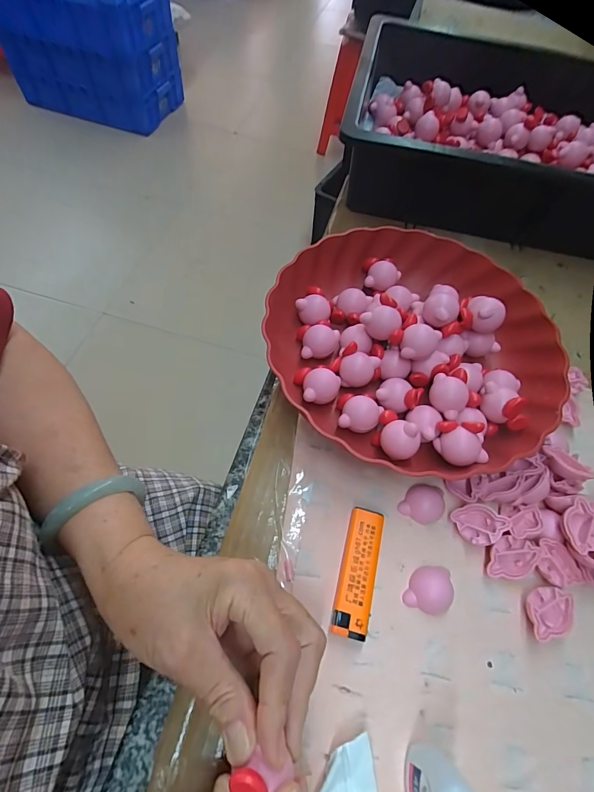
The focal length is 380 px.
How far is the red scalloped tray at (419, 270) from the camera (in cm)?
33.6
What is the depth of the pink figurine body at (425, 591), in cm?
25.9
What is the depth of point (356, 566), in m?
0.25
